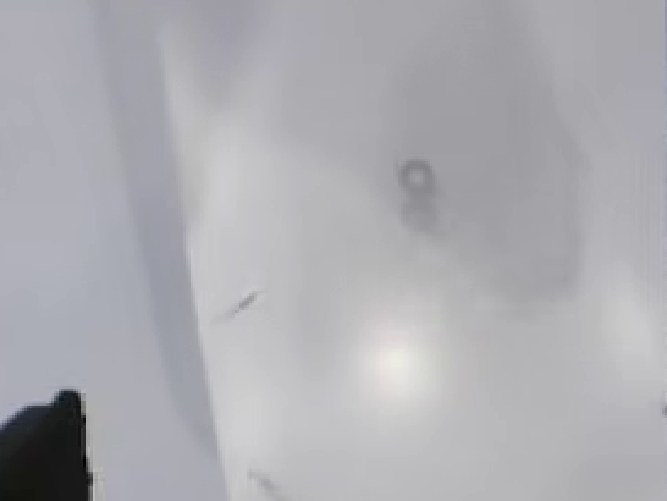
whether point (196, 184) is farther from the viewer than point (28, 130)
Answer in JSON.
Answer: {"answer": false}
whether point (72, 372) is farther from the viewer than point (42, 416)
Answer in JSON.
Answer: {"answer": true}
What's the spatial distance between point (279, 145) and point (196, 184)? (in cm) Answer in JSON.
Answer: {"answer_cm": 1.2}
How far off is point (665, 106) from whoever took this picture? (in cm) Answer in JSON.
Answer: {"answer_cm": 14.1}
